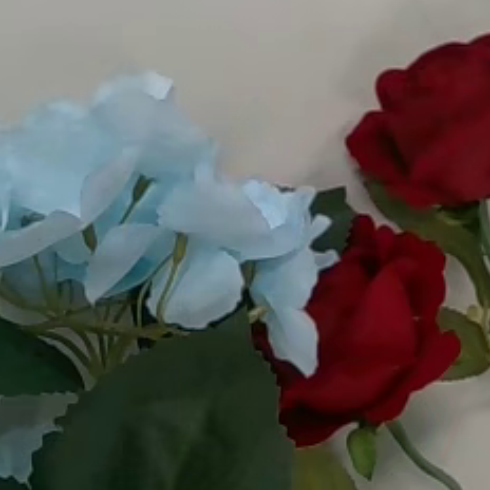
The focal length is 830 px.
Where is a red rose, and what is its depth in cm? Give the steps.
Pixel: (379, 328)
Edge pixels: (333, 431), (425, 241)
Span in the image = √((425 - 333)² + (431 - 241)²) = 211 px
Actual span ≈ 7.9 cm
Depth = focal length × actual span / span in the image = 830 × 7.9 / 211 = 31.1 cm
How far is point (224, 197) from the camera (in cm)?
24.8
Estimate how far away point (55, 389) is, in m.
0.249
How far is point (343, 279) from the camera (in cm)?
29.5
